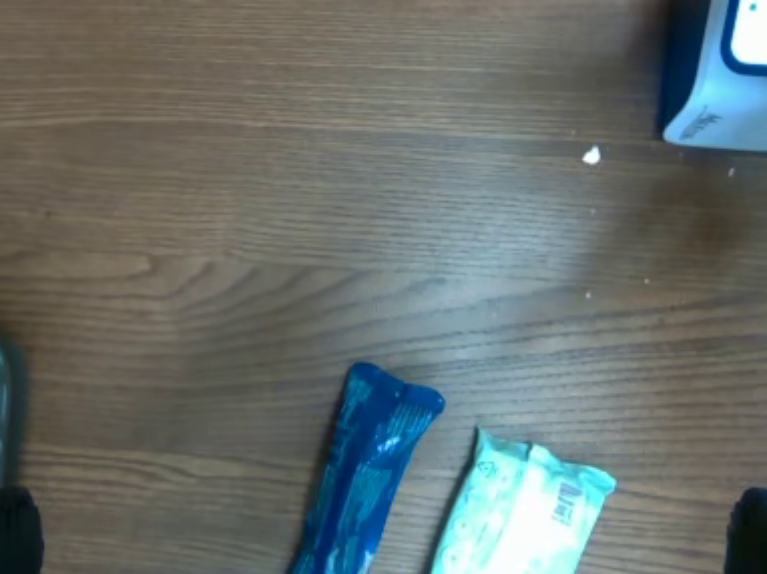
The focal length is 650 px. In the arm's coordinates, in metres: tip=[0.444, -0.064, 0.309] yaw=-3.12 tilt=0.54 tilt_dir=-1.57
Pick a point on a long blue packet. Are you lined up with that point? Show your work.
Long blue packet: at (392, 410)
Going straight down, the gripper lands at: (365, 394)
Offset right in the picture ~ 0.015 m
Offset up in the picture ~ -0.008 m
Picture right, in the arm's axes = (cos(yaw), sin(yaw)) = (cos(-3.12), sin(-3.12)) = (-1.000, -0.022)
Picture up, in the arm's axes = (-sin(yaw), cos(yaw)) = (0.022, -1.000)
Move = offset right * picture right + offset up * picture up = 0.015 * (-1.000, -0.022) + (-0.008) * (0.022, -1.000) = (-0.015, 0.008) m
Goal = tip + move = (0.444, -0.064) + (-0.015, 0.008) = (0.429, -0.056) m
Length of the move = sqrt((-0.015)**2 + 0.008**2) = 0.017 m
Lined up (within 0.02 m)? 0.017 < 0.02, so yes
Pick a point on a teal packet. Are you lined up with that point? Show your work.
Teal packet: at (529, 502)
Going straight down, the gripper lands at: (365, 394)
Offset right in the picture ~ 0.094 m
Offset up in the picture ~ -0.060 m
Picture right, in the arm's axes = (cos(yaw), sin(yaw)) = (cos(-3.12), sin(-3.12)) = (-1.000, -0.022)
Picture up, in the arm's axes = (-sin(yaw), cos(yaw)) = (0.022, -1.000)
Move = offset right * picture right + offset up * picture up = 0.094 * (-1.000, -0.022) + (-0.060) * (0.022, -1.000) = (-0.095, 0.058) m
Goal = tip + move = (0.444, -0.064) + (-0.095, 0.058) = (0.349, -0.006) m
Length of the move = sqrt((-0.095)**2 + 0.058**2) = 0.111 m
Lined up (within 0.02 m)? 0.111 >= 0.02, so no
